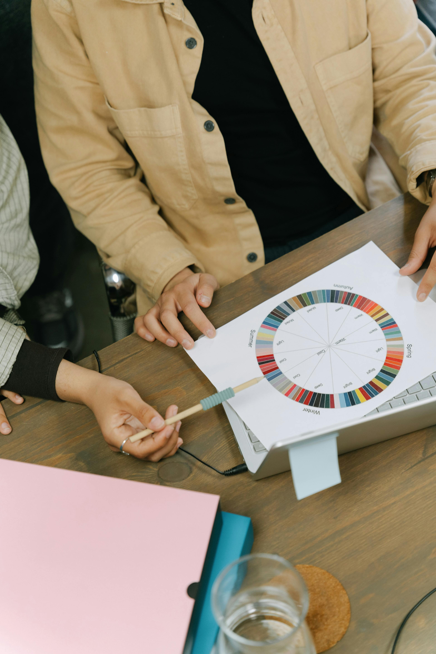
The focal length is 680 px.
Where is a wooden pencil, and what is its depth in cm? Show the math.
Position in the image: (201, 407)
Edges: (130, 441), (262, 377)
Size in the image = √((262 - 130)² + (441 - 377)²) = 147 px
True size ≈ 15.6 cm
Depth = focal length · true size / size in the image = 680 · 15.6 / 147 = 72.2 cm
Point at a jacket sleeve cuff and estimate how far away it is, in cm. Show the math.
Position in the image: (158, 261)
Edges: (130, 278), (184, 246)
Size in the image = √((184 - 130)² + (278 - 246)²) = 63 px
True size ≈ 9.1 cm
Depth = focal length · true size / size in the image = 680 · 9.1 / 63 = 98.2 cm
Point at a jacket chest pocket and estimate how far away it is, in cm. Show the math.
Position in the image: (350, 95)
Edges: (346, 50), (359, 160)
Size in the image = √((359 - 346)² + (160 - 50)²) = 111 px
True size ≈ 16.5 cm
Depth = focal length · true size / size in the image = 680 · 16.5 / 111 = 101.1 cm
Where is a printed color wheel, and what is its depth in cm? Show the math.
Position in the image: (330, 348)
Edges: (255, 346), (403, 351)
Size in the image = √((403 - 255)² + (351 - 346)²) = 148 px
True size ≈ 16.9 cm
Depth = focal length · true size / size in the image = 680 · 16.9 / 148 = 77.6 cm
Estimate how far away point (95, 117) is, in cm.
100.1
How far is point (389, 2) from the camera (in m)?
0.976
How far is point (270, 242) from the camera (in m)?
1.153
